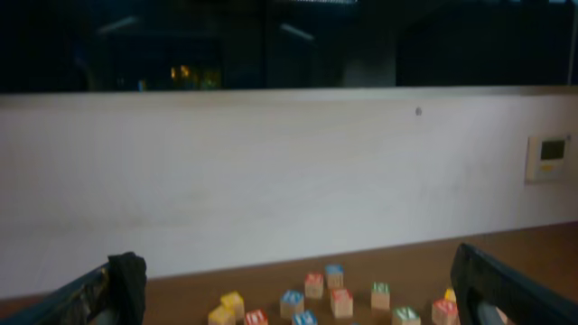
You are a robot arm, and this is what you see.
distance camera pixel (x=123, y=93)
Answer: Maybe 0.570 metres.
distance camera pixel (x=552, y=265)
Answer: Maybe 0.615 metres.
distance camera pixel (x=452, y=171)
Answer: Maybe 0.741 metres.
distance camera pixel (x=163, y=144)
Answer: Maybe 0.588 metres.
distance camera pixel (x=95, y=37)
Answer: Maybe 0.584 metres.
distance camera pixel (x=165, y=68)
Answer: Maybe 0.618 metres.
